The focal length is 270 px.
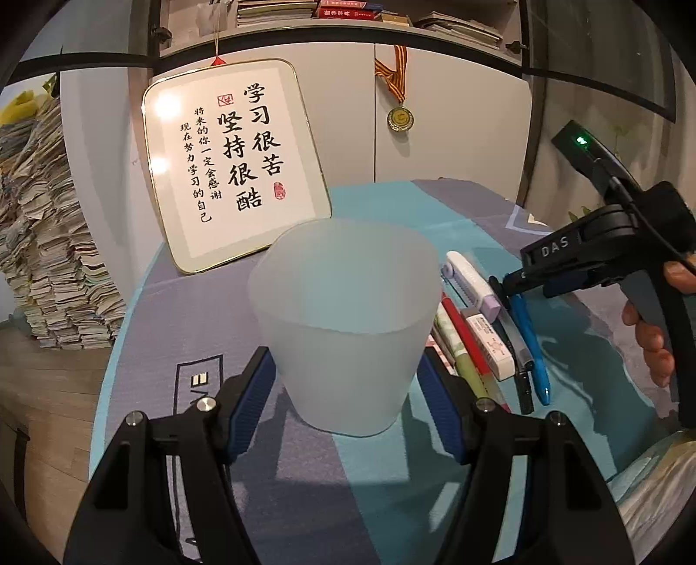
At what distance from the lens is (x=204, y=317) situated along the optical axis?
0.655 feet

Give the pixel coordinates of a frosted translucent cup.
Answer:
(343, 321)

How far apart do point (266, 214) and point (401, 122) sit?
452 mm

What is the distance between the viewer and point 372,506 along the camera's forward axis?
97mm

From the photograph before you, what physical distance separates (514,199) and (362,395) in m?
0.946

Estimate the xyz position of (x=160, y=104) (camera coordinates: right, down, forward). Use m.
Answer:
(-0.208, -0.197, 0.186)

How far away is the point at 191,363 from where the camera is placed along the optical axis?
0.163m

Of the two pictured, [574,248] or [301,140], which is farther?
[301,140]

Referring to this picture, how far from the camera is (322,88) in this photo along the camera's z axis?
463mm

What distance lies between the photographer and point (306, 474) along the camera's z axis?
111mm

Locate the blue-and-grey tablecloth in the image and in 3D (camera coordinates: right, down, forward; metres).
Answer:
[182, 313], at (-0.148, 0.027, 0.202)

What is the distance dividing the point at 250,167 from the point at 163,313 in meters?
0.173

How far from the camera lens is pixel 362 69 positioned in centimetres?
45.0

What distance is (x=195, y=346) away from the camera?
0.175 meters

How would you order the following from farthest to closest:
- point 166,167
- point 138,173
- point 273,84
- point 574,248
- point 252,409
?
point 138,173 → point 273,84 → point 166,167 → point 574,248 → point 252,409

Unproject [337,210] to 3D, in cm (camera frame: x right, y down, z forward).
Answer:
(-1.7, -10.1, 35.7)

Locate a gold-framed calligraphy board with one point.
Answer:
(235, 165)

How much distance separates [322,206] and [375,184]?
182 millimetres

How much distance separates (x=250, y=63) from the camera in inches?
8.85

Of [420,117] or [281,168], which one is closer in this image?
[281,168]
